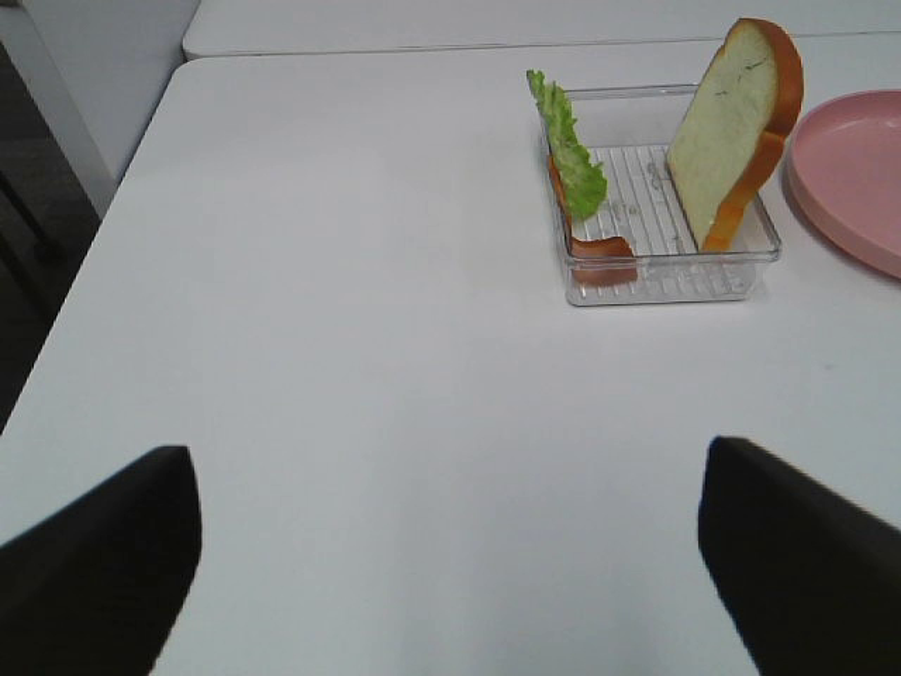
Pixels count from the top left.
Query: If the lettuce leaf at pixel (583, 179) were in the middle of the frame, which direction, right or left, would the camera turn to put the bread at pixel (724, 154) there instead?
Result: right
Query: If this photo were flipped top-to-bottom, on which side of centre would the bread at pixel (724, 154) be: right or left?
Result: right
